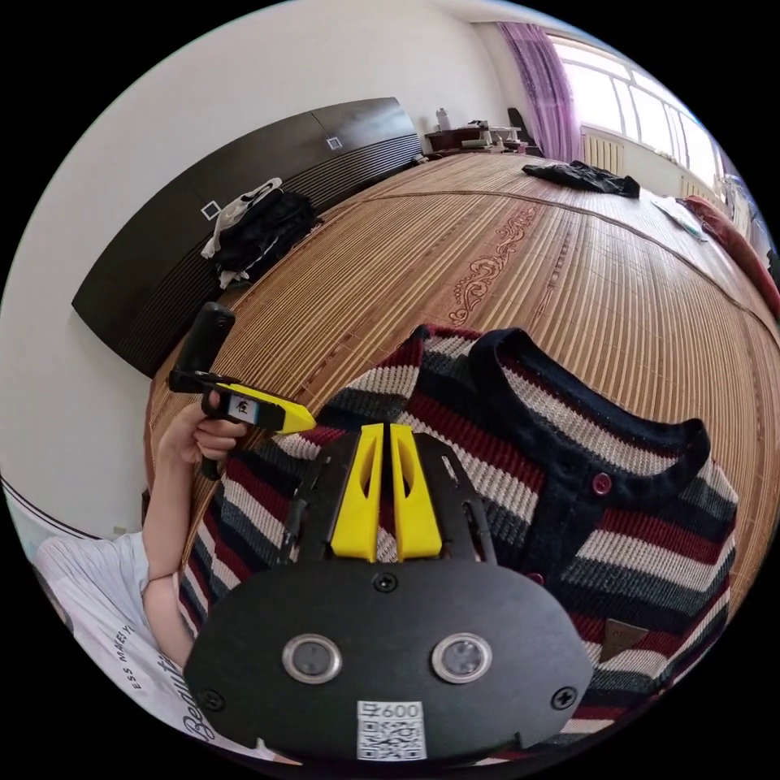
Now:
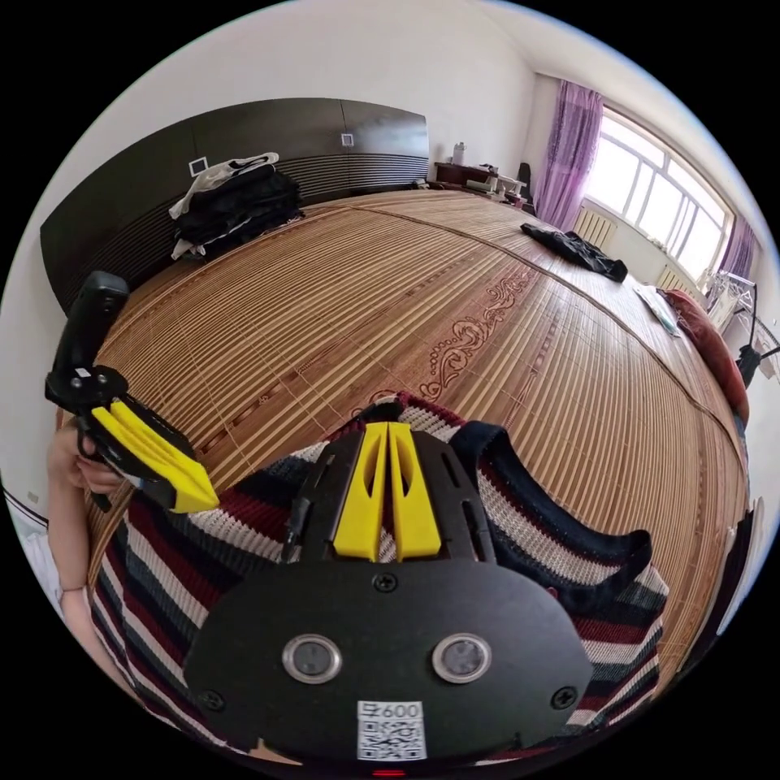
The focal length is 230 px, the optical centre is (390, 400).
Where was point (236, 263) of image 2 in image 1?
[279, 276]
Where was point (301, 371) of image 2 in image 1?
[353, 332]
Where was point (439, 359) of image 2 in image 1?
[462, 292]
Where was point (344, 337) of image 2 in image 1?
[382, 300]
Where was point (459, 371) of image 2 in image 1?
[481, 297]
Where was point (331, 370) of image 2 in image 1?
[376, 325]
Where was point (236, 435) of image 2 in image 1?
[312, 389]
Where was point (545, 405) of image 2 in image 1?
[566, 309]
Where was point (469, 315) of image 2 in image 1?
[483, 254]
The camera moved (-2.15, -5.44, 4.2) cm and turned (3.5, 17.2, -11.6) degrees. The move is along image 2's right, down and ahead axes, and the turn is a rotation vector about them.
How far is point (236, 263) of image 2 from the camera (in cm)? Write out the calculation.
Same point in image 1: (279, 276)
Lens distortion: too large to triangulate
Depth ≈ 36.0 cm
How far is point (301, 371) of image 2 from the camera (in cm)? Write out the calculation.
Same point in image 1: (353, 332)
Lens distortion: small
Corrected for the turn = (353, 332) rotated by (-3.5, -17.2, 11.6) degrees = (293, 328)
Disparity in y = 328 - 371 = -43 px
Pixels from centre = 328 - 400 = -72 px
Depth = (focal length · move down - pixels from centre · move ahead) / disparity = (230 · (-5.44) - (-72) · 4.2) / (-43) = (-1251.2 - (-302.4)) / (-43) = -948.8 / (-43) = 22.1 cm
